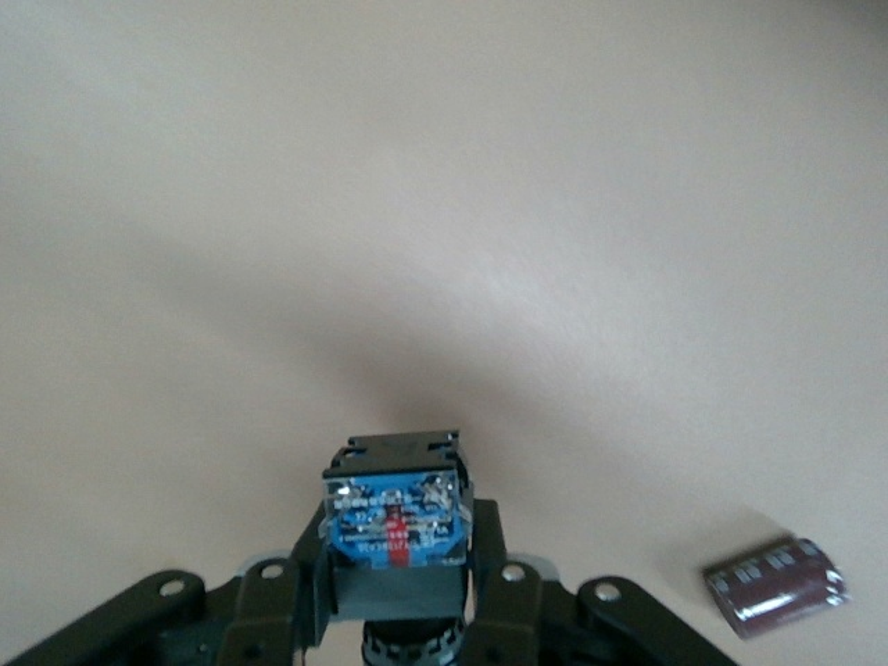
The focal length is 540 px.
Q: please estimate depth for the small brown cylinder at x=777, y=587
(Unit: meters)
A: 0.244 m
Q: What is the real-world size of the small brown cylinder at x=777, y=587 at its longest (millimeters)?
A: 55 mm
